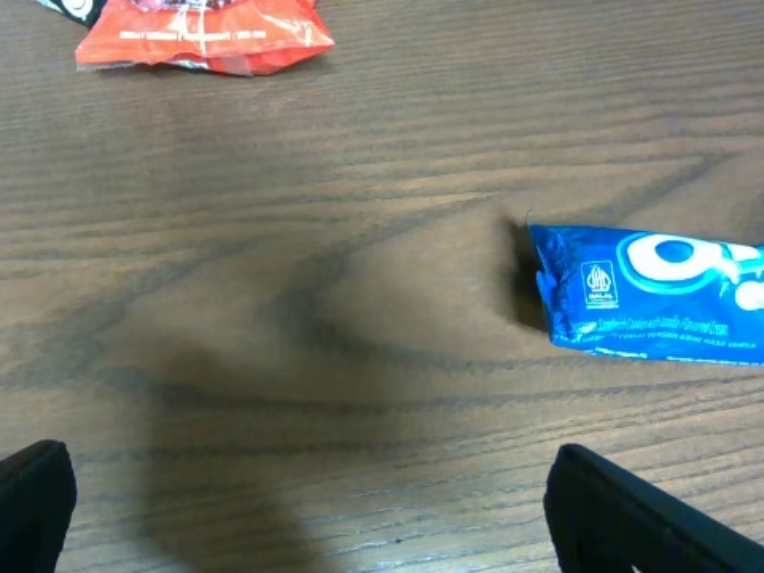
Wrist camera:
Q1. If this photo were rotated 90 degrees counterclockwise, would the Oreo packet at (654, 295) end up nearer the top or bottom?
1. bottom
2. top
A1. 2.

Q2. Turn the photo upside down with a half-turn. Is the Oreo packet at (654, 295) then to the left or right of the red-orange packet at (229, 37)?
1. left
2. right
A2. 1.

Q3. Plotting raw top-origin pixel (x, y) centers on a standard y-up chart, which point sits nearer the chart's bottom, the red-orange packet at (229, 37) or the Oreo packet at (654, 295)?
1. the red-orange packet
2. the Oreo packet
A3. 1.

